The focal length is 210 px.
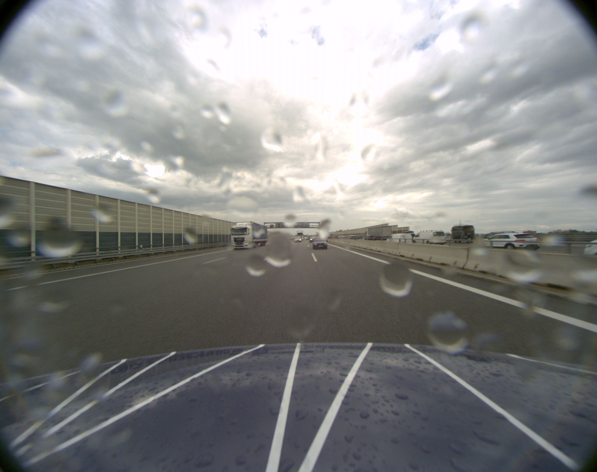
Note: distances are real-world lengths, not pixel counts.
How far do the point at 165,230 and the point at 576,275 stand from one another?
30.9 m

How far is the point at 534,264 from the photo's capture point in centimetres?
560

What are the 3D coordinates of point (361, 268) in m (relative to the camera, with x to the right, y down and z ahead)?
(3.03, 1.46, 10.26)

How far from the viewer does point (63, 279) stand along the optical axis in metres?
9.96

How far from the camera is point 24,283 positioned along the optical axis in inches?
372

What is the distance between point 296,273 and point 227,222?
40.3 meters

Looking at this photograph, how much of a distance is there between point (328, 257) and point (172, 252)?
19.8 m

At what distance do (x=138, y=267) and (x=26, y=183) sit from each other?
818 centimetres

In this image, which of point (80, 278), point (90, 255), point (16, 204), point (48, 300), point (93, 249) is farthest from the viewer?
point (93, 249)

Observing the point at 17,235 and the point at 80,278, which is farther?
the point at 17,235

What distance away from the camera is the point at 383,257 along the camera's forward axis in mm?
14260

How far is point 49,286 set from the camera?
8.51m

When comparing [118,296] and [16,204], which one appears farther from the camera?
[16,204]

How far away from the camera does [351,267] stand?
10.6 metres

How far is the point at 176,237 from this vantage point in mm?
27809

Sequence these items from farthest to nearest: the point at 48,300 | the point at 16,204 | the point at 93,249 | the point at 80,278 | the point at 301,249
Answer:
the point at 301,249 > the point at 93,249 > the point at 16,204 > the point at 80,278 > the point at 48,300

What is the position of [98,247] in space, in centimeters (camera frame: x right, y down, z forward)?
(-1651, 75, 1722)

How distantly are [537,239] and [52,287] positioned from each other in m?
28.6

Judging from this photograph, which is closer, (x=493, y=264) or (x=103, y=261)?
(x=493, y=264)

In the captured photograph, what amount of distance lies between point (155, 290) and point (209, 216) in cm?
3252

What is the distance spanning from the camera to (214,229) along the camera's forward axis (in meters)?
39.7

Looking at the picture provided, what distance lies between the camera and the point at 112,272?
453 inches

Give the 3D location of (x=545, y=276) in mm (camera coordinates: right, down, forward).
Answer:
(6213, 954, 5298)
